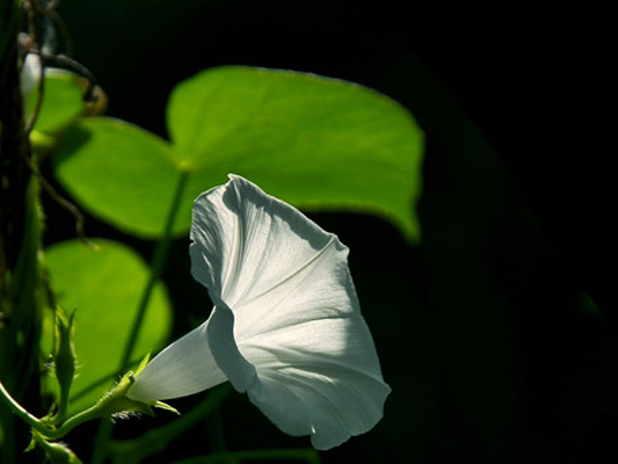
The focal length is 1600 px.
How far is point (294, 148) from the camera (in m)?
0.472
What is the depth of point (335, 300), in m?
0.374
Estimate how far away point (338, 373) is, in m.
0.368
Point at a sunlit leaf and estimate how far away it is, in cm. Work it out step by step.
Location: (254, 147)
Opposite edges: (54, 159), (423, 140)
Span in the image = √((423 - 54)² + (159 - 140)²) = 369 px
True span ≈ 10.9 cm
Distance from the camera = focal length × true span / span in the image = 1600 × 10.9 / 369 = 47.3 cm
